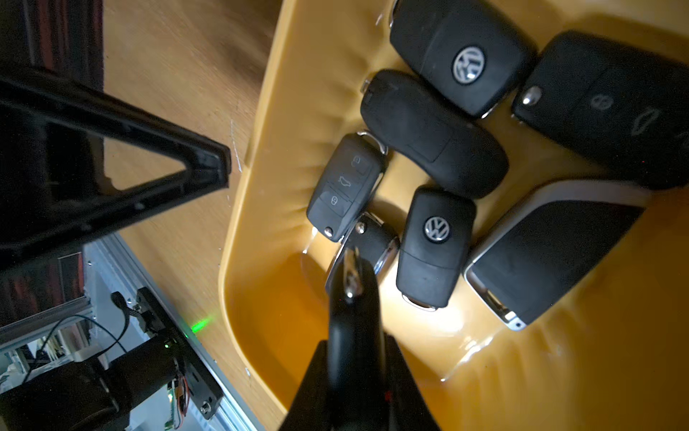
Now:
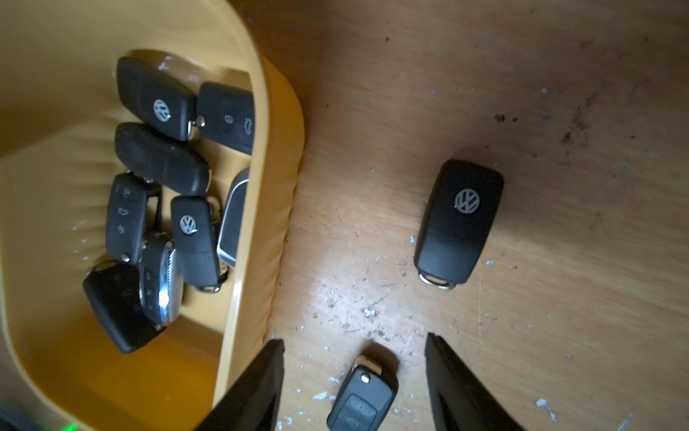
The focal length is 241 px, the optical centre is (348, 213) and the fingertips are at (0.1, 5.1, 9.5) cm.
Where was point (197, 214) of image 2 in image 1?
[456, 221]
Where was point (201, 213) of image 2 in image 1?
[462, 222]
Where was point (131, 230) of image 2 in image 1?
[347, 205]
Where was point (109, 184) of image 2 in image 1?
[333, 144]
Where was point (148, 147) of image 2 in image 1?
[424, 114]
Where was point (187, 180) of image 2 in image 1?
[466, 175]
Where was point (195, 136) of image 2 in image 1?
[495, 114]
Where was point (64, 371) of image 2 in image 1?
[254, 328]
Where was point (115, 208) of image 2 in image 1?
[336, 175]
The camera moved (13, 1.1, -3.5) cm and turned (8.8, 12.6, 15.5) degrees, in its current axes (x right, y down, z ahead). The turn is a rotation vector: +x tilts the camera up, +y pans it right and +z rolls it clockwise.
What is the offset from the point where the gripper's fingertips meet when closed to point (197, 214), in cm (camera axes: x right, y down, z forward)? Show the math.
Same point in image 1: (456, 221)
Lens distortion: small
Corrected for the turn = (456, 221) rotated by (-8.8, -12.6, -15.5) degrees = (401, 236)
Parallax in x = 401 - 197 = 204 px
Pixels from centre = 401 - 348 = 53 px
Depth = (focal length * move right - pixels from centre * move ahead) / parallax = (241 * 13 - 53 * (-3.5)) / 204 = (3133 - (-185.5)) / 204 = 3318.5 / 204 = 16.3 cm
Right of the camera = (x - centre x) * depth / focal length = (197 - 348) * 16.3 / 241 = -10.2 cm
Down from the camera = (y - centre y) * depth / focal length = (214 - 213) * 16.3 / 241 = 0.1 cm
From the fingertips = (right, down, depth) - fingertips = (-10.2, 0.1, 16.3) - (0.1, 5.1, 9.5) = (-10.3, -5.0, 6.8) cm
Would closing now pinch that exact spot? no
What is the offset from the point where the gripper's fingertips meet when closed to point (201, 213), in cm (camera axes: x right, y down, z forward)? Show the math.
Same point in image 1: (462, 222)
Lens distortion: small
Corrected for the turn = (462, 222) rotated by (-8.8, -12.6, -15.5) degrees = (407, 235)
Parallax in x = 407 - 201 = 206 px
Pixels from centre = 407 - 348 = 59 px
Depth = (focal length * move right - pixels from centre * move ahead) / parallax = (241 * 13 - 59 * (-3.5)) / 206 = (3133 - (-206.5)) / 206 = 3339.5 / 206 = 16.2 cm
Right of the camera = (x - centre x) * depth / focal length = (201 - 348) * 16.2 / 241 = -9.9 cm
Down from the camera = (y - centre y) * depth / focal length = (213 - 213) * 16.2 / 241 = 0.0 cm
From the fingertips = (right, down, depth) - fingertips = (-9.9, 0.0, 16.2) - (0.1, 5.1, 9.5) = (-10.0, -5.1, 6.7) cm
Would closing now pinch that exact spot? no
